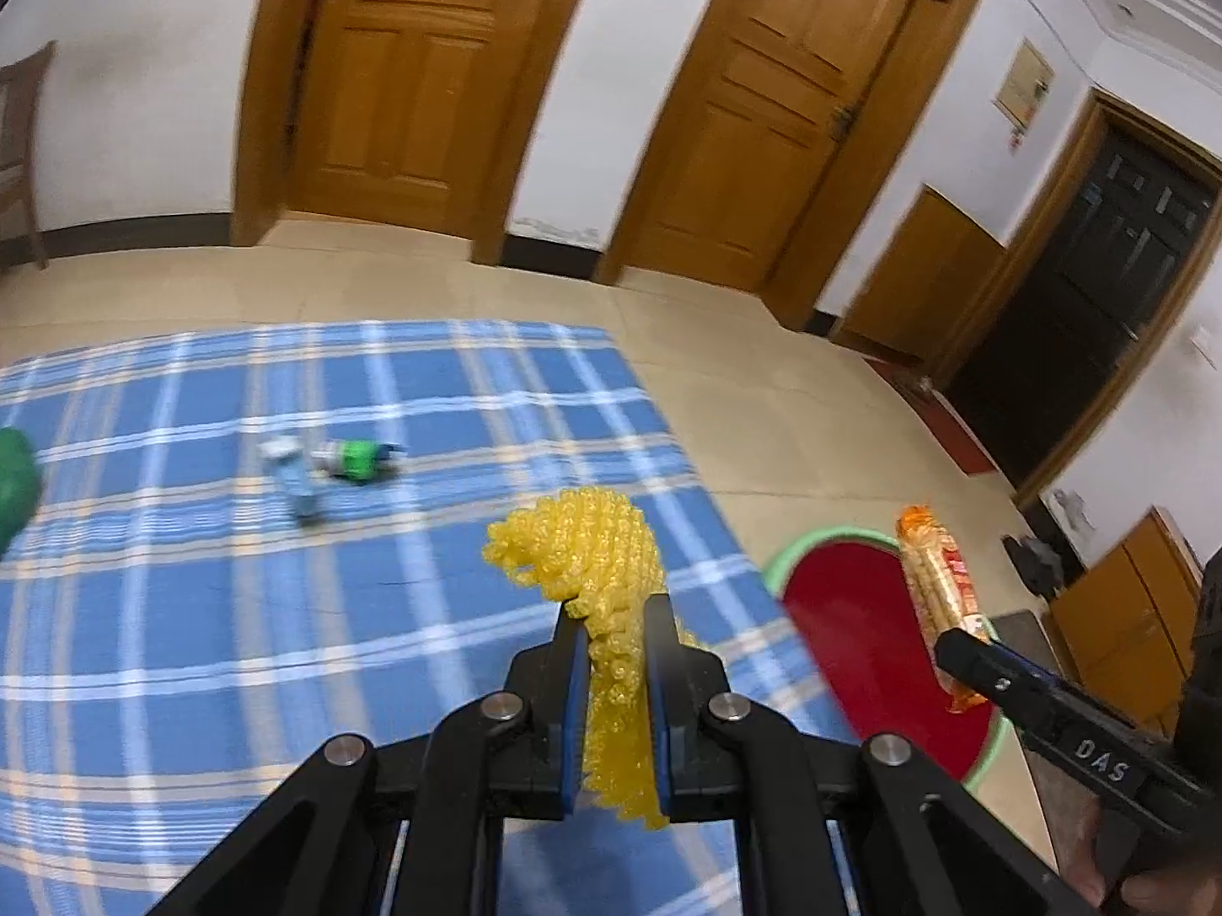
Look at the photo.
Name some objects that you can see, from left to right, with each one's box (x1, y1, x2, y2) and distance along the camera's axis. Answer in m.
- light blue plastic object: [261, 436, 319, 522], 0.232 m
- red doormat: [865, 356, 997, 475], 2.080 m

